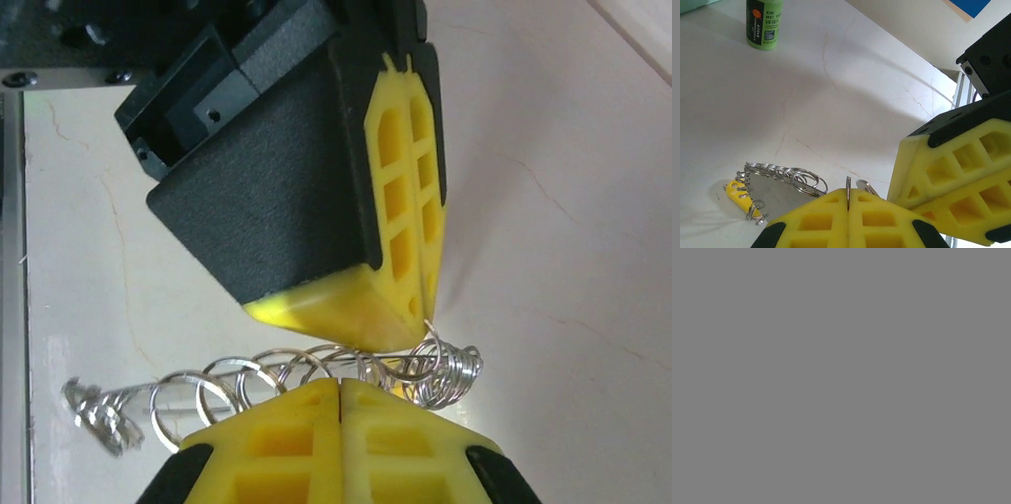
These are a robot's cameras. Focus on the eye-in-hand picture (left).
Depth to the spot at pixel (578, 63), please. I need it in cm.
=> It's about 50.5 centimeters away.
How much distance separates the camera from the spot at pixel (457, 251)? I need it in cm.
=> 32.6 centimeters from the camera.
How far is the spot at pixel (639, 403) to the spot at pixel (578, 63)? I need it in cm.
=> Straight line: 41.2 centimeters.
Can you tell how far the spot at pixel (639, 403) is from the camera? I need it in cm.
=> The spot at pixel (639, 403) sits about 29.0 centimeters away.
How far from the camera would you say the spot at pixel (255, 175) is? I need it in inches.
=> That's 2.9 inches.
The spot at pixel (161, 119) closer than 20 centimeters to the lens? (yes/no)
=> yes
